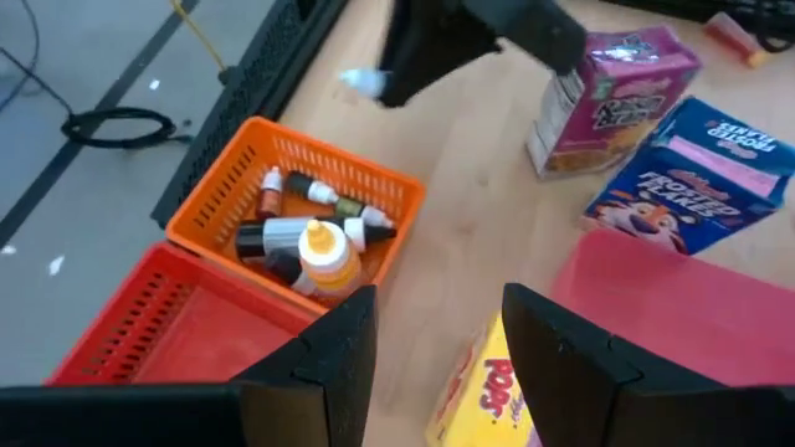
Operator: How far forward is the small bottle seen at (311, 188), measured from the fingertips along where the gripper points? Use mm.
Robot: About 225 millimetres.
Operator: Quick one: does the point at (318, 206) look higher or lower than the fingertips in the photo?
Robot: Higher.
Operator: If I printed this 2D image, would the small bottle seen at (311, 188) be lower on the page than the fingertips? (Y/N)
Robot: N.
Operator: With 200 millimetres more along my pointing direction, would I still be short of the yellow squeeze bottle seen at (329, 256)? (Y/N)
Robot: N.
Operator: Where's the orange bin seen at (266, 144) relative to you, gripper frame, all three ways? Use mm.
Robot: Left 120 millimetres, up 7 millimetres and forward 233 millimetres.
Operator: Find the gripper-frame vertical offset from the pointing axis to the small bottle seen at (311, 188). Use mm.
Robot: Down 27 millimetres.
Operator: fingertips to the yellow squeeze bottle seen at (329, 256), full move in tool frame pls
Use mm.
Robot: Left 50 millimetres, down 36 millimetres and forward 108 millimetres.
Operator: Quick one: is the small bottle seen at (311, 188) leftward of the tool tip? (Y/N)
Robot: Y.
